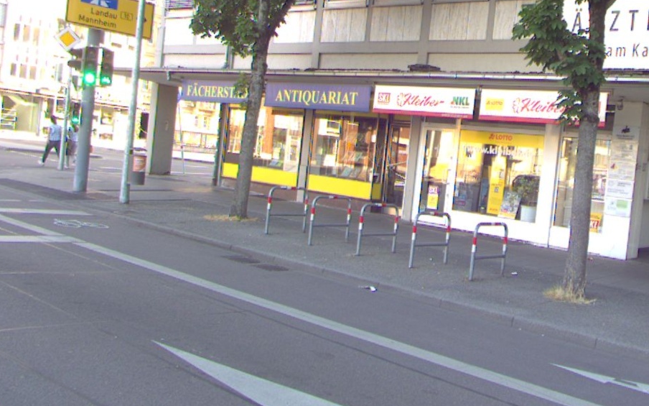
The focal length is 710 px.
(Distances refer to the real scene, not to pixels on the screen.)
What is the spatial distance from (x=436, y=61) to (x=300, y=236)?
18.9 ft

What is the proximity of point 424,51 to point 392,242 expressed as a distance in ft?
17.6

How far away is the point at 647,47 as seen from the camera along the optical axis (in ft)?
35.1

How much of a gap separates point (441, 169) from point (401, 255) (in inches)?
234

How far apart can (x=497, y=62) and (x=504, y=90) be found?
2288 millimetres

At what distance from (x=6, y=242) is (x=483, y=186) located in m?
11.1

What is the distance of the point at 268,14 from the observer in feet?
45.9

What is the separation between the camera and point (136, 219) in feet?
44.0

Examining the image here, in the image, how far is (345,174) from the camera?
1871cm

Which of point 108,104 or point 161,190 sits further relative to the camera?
point 108,104

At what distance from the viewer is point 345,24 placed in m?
18.1

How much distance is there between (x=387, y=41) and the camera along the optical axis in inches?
672

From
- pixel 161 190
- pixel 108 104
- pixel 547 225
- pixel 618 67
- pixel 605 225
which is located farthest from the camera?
pixel 108 104

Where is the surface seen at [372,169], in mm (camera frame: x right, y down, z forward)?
(1261, -823, 18272)

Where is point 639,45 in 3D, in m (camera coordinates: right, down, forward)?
(5.15, -2.49, 10.92)

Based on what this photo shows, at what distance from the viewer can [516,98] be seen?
41.7ft

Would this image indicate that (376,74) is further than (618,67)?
Yes

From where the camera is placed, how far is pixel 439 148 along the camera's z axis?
55.2 ft

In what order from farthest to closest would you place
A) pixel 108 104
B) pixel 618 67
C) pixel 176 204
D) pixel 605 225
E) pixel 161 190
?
pixel 108 104 → pixel 161 190 → pixel 176 204 → pixel 605 225 → pixel 618 67

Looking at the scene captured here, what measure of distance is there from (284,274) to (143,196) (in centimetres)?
858

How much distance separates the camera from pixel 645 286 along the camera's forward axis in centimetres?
1026

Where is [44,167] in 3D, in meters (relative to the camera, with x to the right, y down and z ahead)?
(-8.85, -1.13, 24.72)

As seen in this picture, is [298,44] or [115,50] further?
[115,50]
